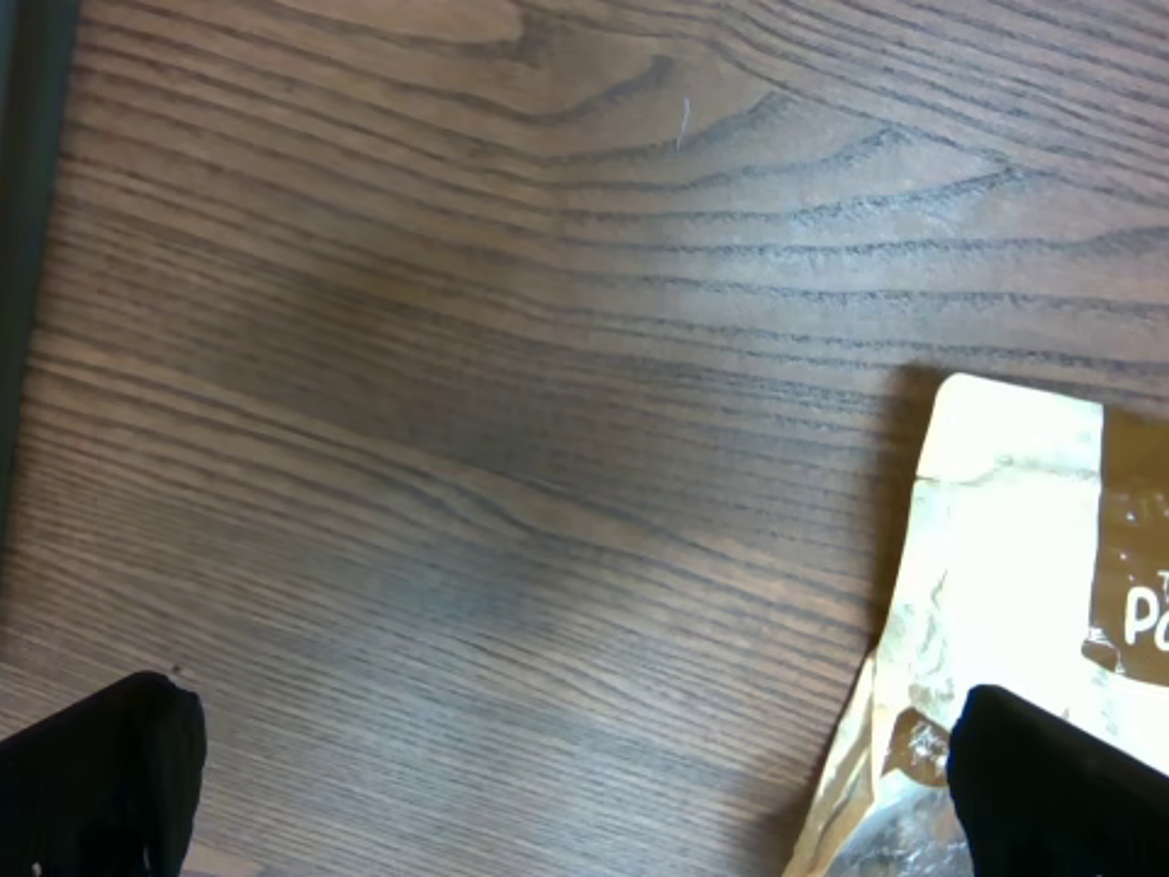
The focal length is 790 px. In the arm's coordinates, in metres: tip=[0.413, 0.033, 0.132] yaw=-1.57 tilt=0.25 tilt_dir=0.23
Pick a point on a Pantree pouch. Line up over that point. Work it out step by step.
Pantree pouch: pixel (1114, 583)
Going straight down, the gripper lands at: (594, 454)
Error right in the image ≈ 0.130 m
Error up in the image ≈ -0.021 m
Image right, in the arm's axes = (cos(yaw), sin(yaw)) = (cos(-1.57), sin(-1.57)) = (0.001, -1.000)
Image up, in the arm's axes = (-sin(yaw), cos(yaw)) = (1.000, 0.001)
Move = error right * image right + error up * image up = 0.130 * (0.001, -1.000) + (-0.021) * (1.000, 0.001) = (-0.021, -0.130) m
Target = tip + move = (0.413, 0.033) + (-0.021, -0.130) = (0.392, -0.097) m
Length of the move = sqrt((-0.021)^2 + (-0.130)^2) = 0.132 m
Lined up before moving (within 0.02 m)? 0.132 >= 0.02, so no
